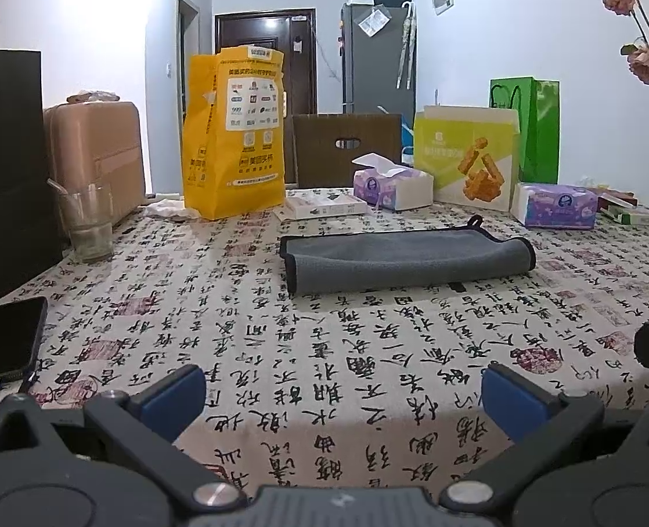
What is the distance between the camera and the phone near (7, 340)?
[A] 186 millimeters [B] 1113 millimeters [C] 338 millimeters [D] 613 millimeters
C

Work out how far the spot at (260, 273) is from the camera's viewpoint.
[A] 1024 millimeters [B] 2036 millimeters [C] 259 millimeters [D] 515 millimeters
D

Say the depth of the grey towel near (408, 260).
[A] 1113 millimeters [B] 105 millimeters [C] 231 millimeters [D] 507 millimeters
D

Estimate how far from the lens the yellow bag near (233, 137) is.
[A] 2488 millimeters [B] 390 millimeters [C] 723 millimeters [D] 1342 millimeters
C

